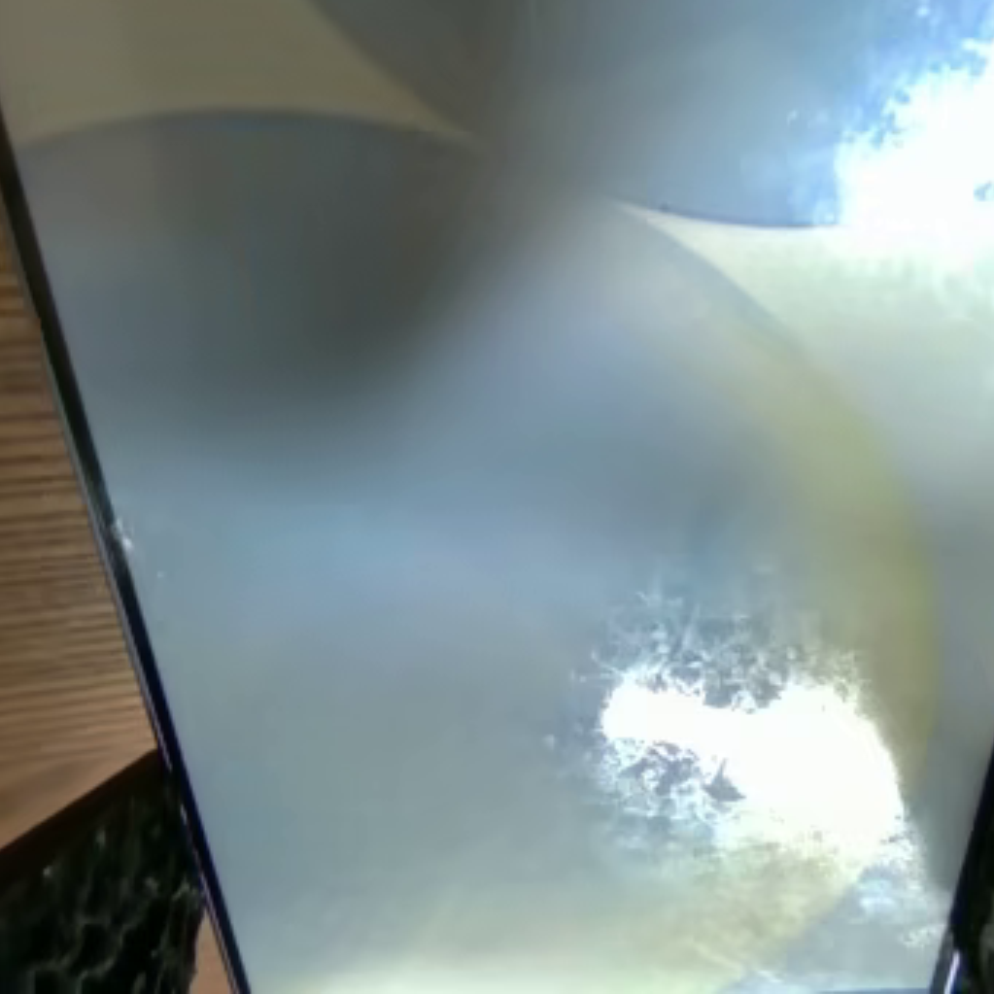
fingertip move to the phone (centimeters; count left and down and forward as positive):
0.0, -5.7, -0.8
